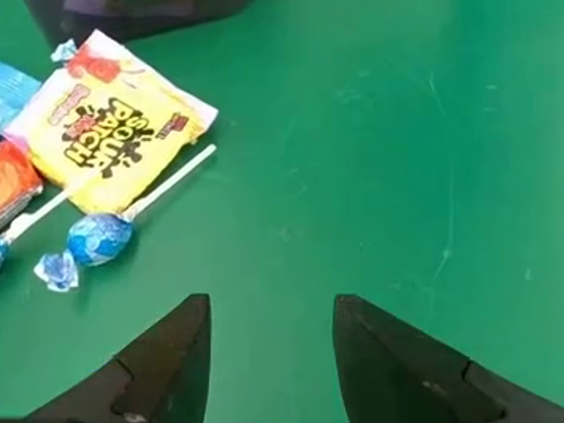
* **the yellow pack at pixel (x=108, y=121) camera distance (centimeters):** 24
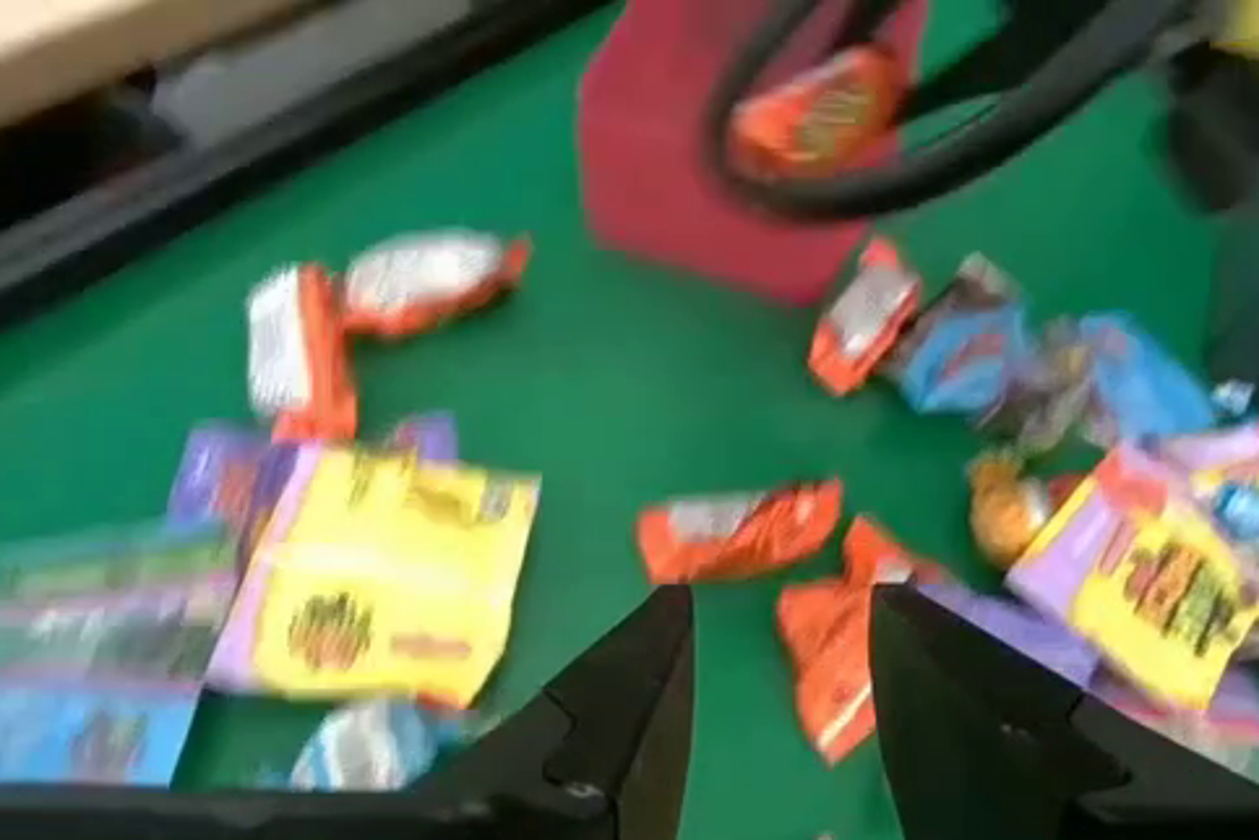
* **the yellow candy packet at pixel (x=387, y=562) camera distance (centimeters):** 26
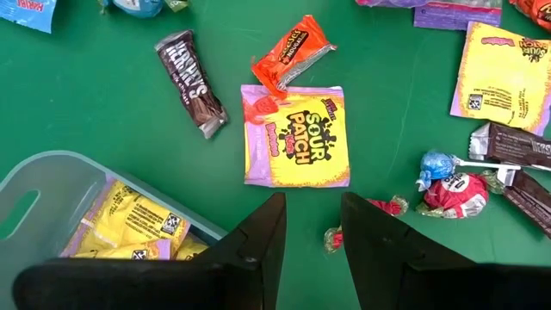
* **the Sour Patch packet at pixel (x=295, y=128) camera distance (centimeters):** 21
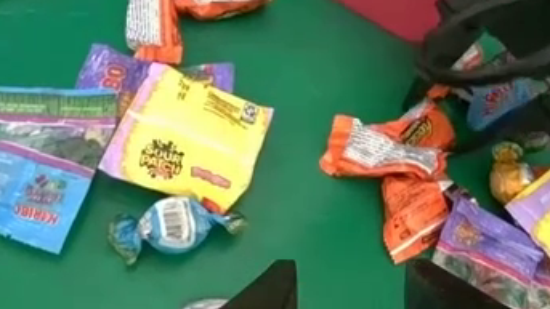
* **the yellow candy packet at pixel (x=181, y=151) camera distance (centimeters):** 29
